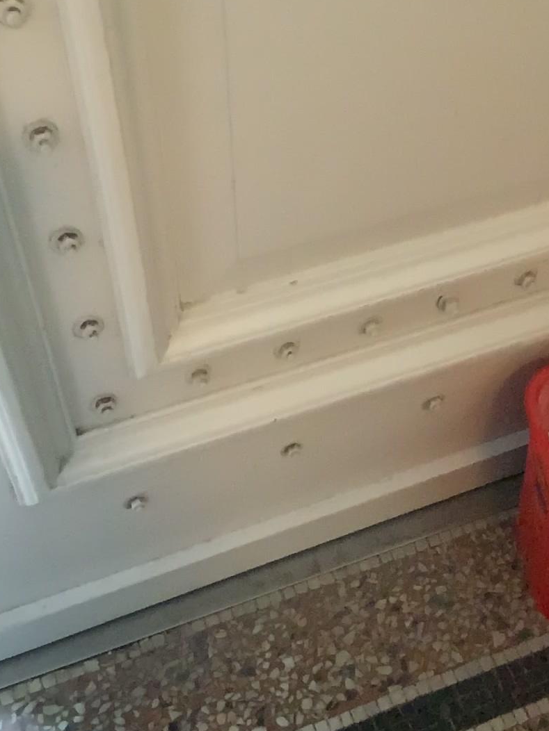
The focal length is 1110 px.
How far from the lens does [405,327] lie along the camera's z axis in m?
1.13

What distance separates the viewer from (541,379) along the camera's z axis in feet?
4.00

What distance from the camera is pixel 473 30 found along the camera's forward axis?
861 mm

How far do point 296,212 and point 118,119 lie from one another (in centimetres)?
22

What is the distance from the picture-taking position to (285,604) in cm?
133

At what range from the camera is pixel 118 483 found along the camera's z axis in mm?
1143

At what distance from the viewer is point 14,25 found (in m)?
0.72

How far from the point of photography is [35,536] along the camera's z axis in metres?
1.16

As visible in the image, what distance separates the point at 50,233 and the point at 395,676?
684mm

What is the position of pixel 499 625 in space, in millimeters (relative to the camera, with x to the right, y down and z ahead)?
(266, 307, 1303)

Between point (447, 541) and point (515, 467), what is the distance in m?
0.13

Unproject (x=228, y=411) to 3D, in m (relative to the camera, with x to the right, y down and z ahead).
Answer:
(-0.04, 0.04, 1.09)

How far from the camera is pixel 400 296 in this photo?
1.07m

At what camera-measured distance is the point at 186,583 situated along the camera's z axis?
132 cm

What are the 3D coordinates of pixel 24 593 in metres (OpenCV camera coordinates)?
(-0.27, 0.25, 1.24)

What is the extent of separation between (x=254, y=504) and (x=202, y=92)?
0.57m
